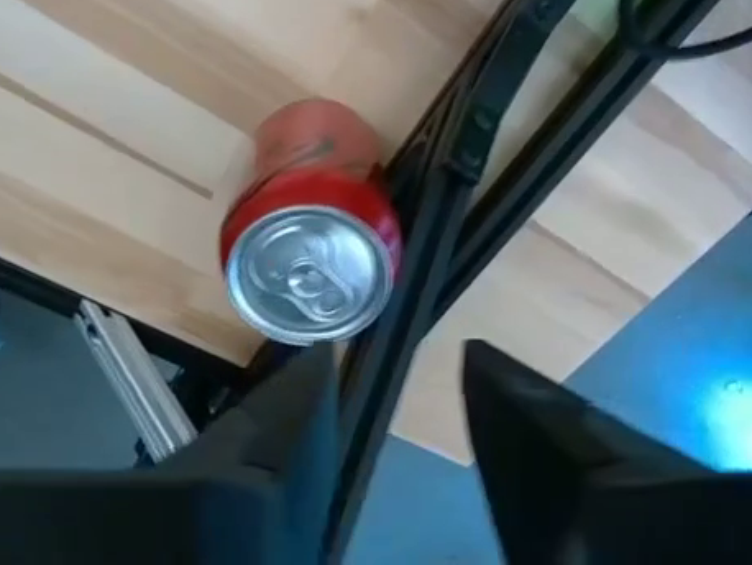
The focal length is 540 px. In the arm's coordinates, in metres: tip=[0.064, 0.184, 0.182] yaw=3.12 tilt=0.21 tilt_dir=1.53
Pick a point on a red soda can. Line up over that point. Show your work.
Red soda can: at (309, 234)
Going straight down, the gripper lands at: (381, 198)
Offset right in the picture ≈ -0.023 m
Offset up in the picture ≈ -0.006 m
Picture right, in the arm's axes = (cos(yaw), sin(yaw)) = (cos(3.12), sin(3.12)) = (-1.000, 0.022)
Picture up, in the arm's axes = (-sin(yaw), cos(yaw)) = (-0.022, -1.000)
Move = offset right × picture right + offset up × picture up = -0.023 × (-1.000, 0.022) + (-0.006) × (-0.022, -1.000) = (0.023, 0.005) m
New position = tip + move = (0.064, 0.184) + (0.023, 0.005) = (0.087, 0.189) m
Distance to move = √(0.023² + 0.005²) = 0.024 m
Lined up before moving (within 0.02 m)? 0.024 ≥ 0.02, so no
